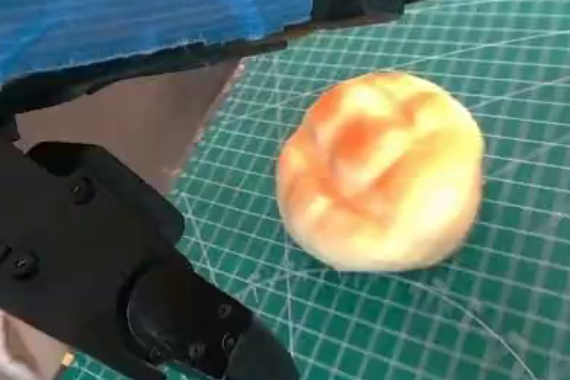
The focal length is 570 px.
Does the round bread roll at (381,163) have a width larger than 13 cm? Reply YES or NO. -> NO
